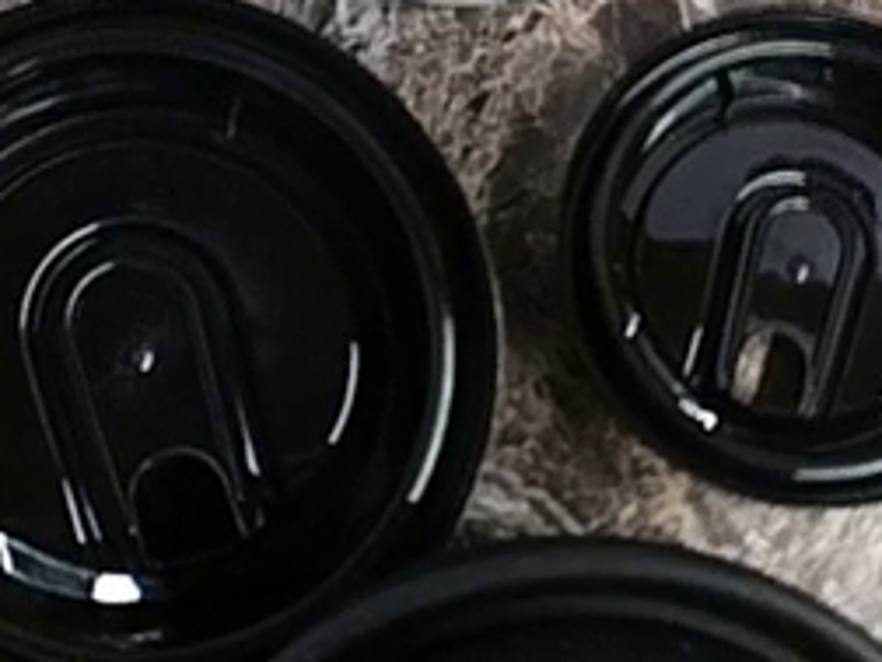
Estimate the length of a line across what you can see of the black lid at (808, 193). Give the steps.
Real size ~ 8.7 cm
Edge pixels: (808, 12), (808, 502)
Size in the image = 502 - 12 = 490 px
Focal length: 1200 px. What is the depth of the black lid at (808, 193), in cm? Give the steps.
Distance = focal length * real size / size in the image = 1200 * 8.7 / 490 = 21.3 cm
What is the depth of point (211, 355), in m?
0.15
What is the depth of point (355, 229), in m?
0.15
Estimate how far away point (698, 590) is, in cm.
10.7
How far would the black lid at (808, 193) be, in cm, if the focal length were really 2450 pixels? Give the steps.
Distance = focal length * real size / size in the image = 2450 * 8.7 / 490 = 43.5 cm
